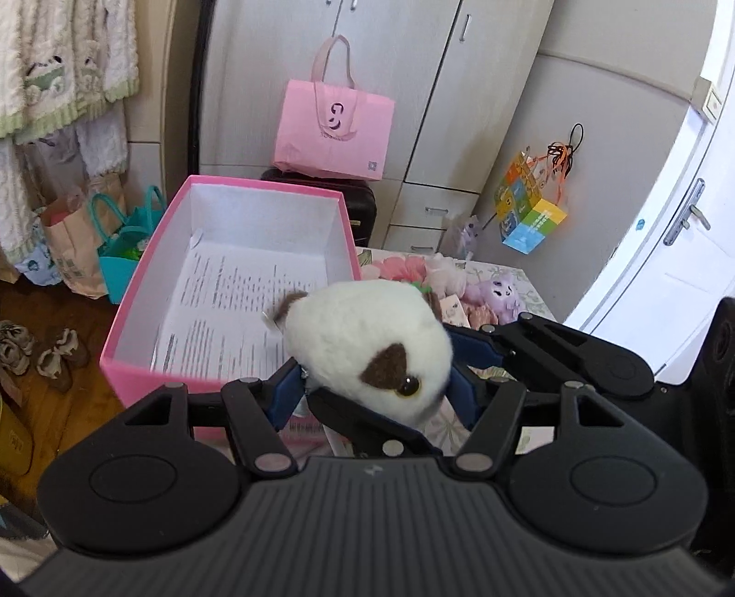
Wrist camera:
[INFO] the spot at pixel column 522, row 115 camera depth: 42 inches
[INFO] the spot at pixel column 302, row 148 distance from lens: 35 inches
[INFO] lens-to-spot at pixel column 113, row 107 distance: 29 inches
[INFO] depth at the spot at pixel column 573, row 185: 33 inches
